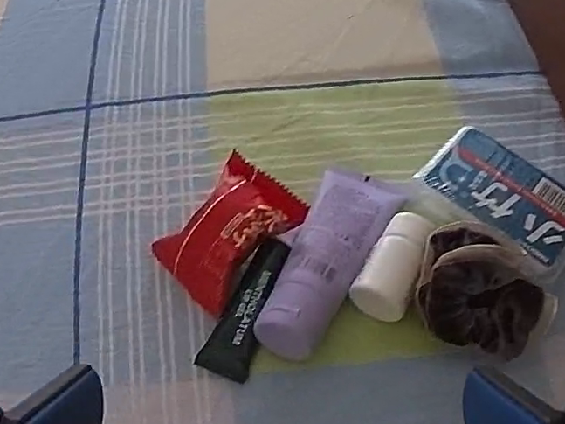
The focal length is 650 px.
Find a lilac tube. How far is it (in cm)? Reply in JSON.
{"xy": [327, 261], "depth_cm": 29.5}
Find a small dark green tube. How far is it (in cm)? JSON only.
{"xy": [242, 311], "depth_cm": 29.8}
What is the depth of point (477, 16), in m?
0.417
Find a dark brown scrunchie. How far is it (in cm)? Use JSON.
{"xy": [481, 296], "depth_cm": 28.1}
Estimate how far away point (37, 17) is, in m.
0.420
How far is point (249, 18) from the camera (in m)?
0.416
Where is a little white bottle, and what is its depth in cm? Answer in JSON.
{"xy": [391, 254], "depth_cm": 29.5}
